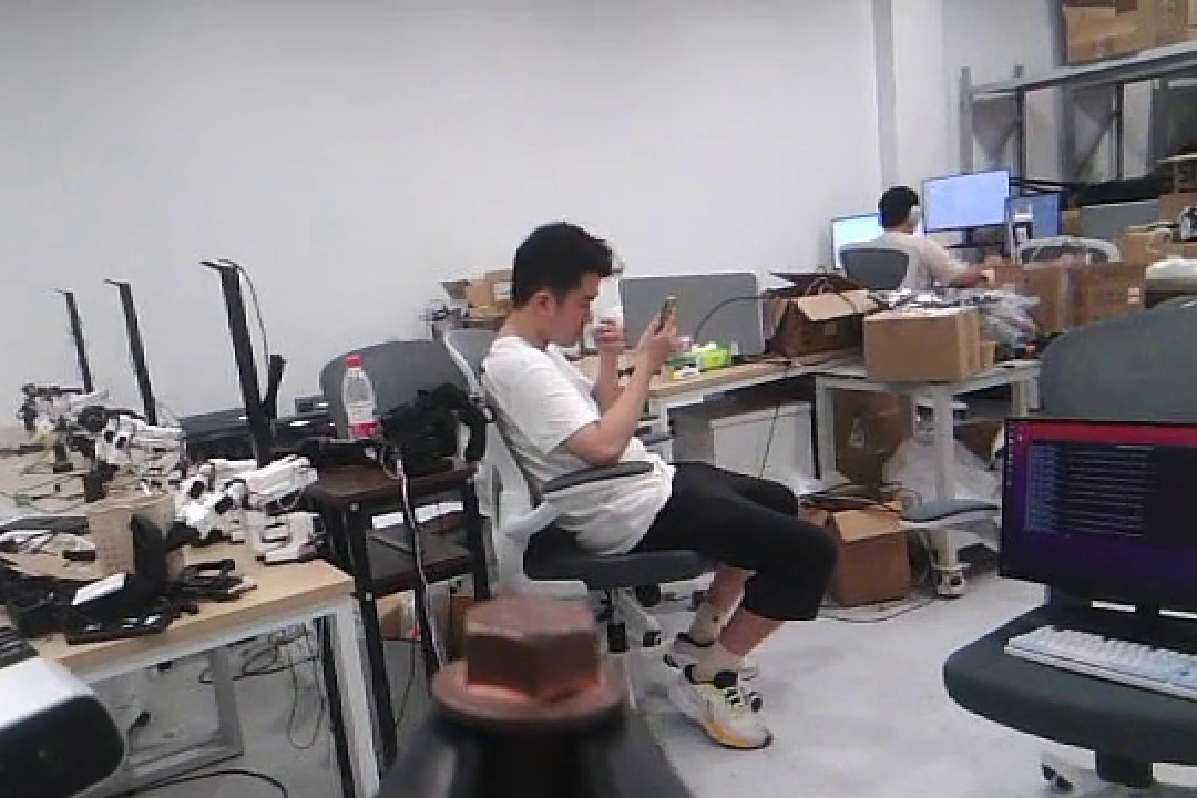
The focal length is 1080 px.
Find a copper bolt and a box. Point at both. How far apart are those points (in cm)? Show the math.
Copper bolt: at (530, 670), depth ≈ 10.9 cm
Box: at (909, 344), depth ≈ 316.5 cm
Offset across the image ≈ 118.7 cm
Depth offset = 316.5 − 10.9 = 305.6 cm
Straight-line distance = √(offset across the image² + depth offset²) = √(118.7² + 305.6²) = 327.8 cm
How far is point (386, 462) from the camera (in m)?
2.109
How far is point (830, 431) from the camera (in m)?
3.603
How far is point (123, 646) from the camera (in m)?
1.635
